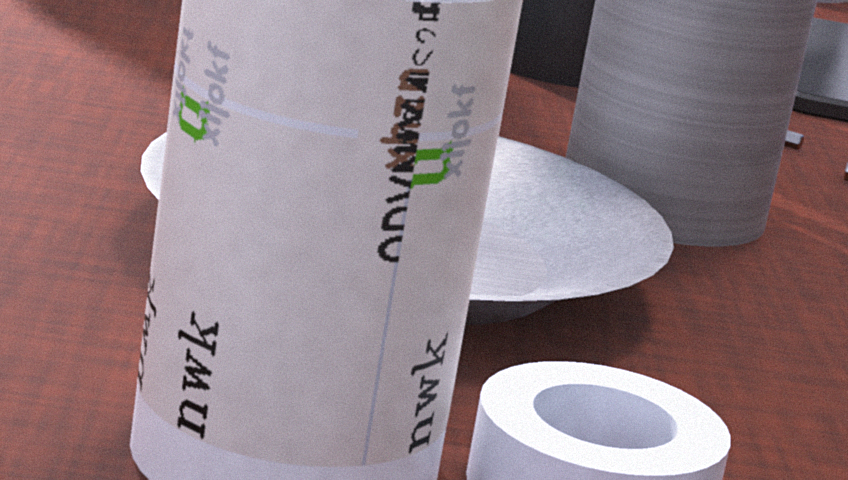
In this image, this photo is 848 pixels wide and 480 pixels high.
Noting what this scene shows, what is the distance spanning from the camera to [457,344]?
417mm

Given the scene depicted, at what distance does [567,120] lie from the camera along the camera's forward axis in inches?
28.31

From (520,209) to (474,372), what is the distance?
0.347 ft

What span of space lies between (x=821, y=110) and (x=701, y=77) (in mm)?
196

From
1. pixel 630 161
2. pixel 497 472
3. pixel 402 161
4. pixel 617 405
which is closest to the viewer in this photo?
pixel 402 161

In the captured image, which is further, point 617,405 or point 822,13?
point 822,13

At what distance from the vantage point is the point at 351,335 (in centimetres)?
39.2

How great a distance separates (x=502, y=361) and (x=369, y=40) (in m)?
0.15

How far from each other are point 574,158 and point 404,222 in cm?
24.5

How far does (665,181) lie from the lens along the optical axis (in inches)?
23.81

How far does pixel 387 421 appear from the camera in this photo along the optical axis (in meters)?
0.40

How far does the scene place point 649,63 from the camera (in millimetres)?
597

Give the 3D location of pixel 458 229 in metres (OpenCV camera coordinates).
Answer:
(0.007, -0.002, 0.399)

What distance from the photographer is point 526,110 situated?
72.3 centimetres

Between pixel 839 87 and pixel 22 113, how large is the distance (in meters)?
0.33

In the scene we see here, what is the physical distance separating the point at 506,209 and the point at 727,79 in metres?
0.07

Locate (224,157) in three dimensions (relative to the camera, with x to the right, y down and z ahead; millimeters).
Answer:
(-38, -16, 385)

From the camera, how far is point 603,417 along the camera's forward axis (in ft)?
1.49

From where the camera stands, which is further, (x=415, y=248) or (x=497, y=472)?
(x=497, y=472)

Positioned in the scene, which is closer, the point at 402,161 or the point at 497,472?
the point at 402,161

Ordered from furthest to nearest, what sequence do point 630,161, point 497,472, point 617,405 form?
point 630,161, point 617,405, point 497,472

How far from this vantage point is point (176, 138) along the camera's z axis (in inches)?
15.65

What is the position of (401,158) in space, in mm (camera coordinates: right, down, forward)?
(-4, -15, 382)
